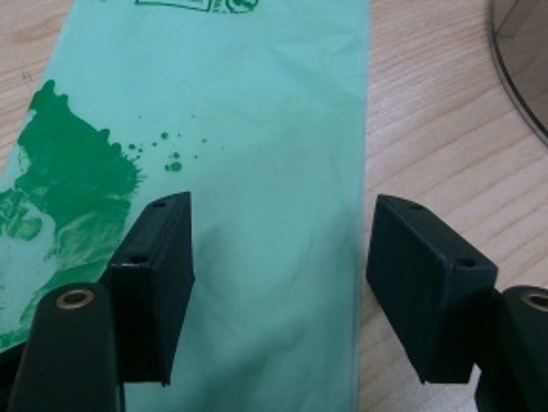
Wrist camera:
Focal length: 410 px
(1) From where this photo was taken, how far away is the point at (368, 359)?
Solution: 10.1 cm
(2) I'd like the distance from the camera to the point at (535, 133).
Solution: 13.2 cm
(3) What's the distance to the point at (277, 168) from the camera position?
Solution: 12.1 cm
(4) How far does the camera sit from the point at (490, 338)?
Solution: 6.9 cm
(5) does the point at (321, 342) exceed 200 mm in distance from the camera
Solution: No
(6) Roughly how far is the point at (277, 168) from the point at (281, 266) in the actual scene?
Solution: 3.0 cm
